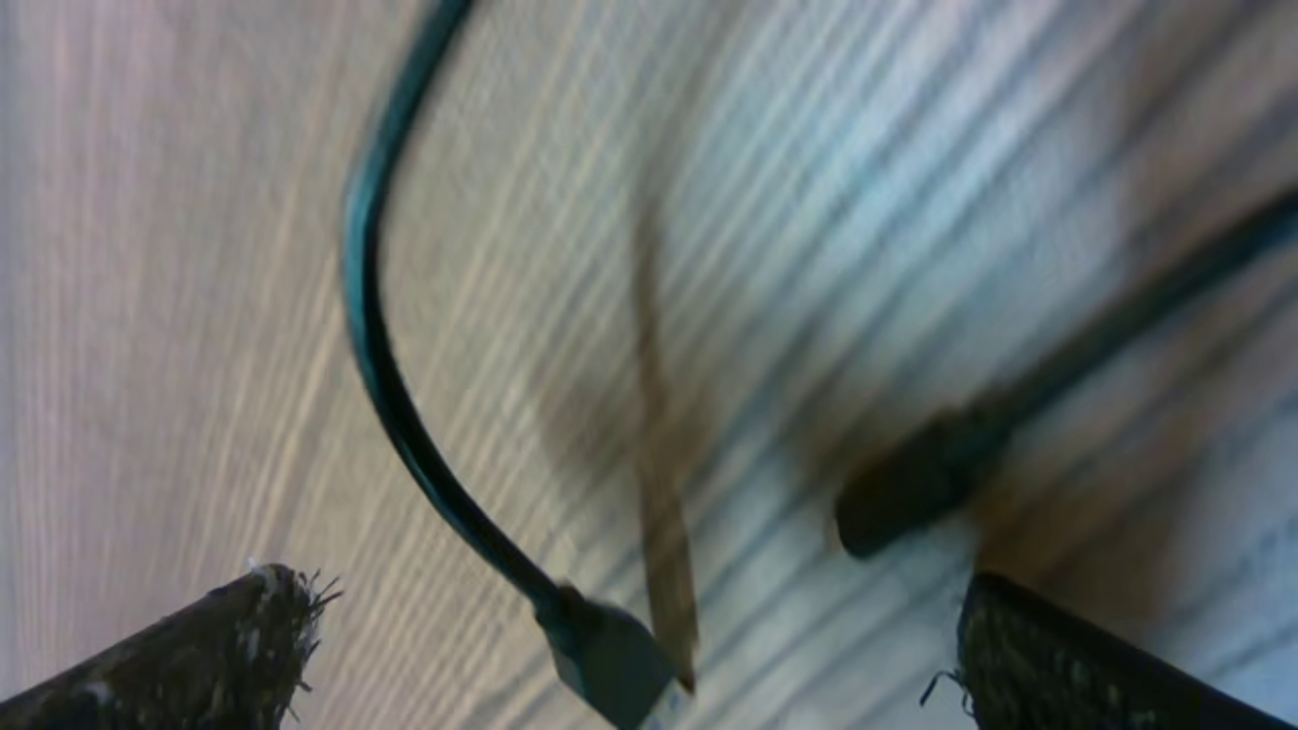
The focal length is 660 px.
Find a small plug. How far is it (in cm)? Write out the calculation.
Position in the image: (913, 485)
Edges: (837, 534), (1003, 424)
Apparent size = √((1003 - 837)² + (534 - 424)²) = 199 px
Actual size ≈ 3.2 cm
Distance = focal length · actual size / apparent size = 660 · 3.2 / 199 = 10.6 cm
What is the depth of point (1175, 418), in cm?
8.4
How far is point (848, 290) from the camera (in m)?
0.10
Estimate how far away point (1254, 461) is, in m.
0.08
